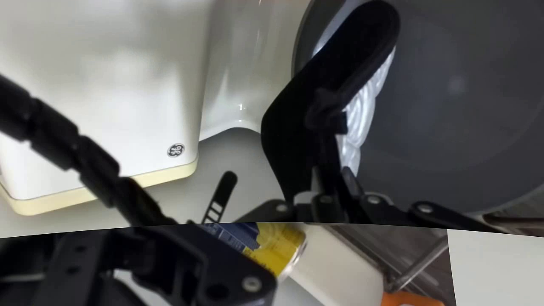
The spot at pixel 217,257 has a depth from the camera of 9.3 cm.
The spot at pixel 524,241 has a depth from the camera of 10.2 cm.
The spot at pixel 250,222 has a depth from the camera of 11.0 cm.
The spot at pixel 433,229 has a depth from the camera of 11.2 cm.
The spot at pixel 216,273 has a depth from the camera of 8.8 cm.
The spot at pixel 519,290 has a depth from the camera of 9.2 cm.
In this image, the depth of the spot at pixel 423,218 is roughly 11.6 cm.
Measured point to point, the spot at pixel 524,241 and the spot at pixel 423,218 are 3.0 cm apart.
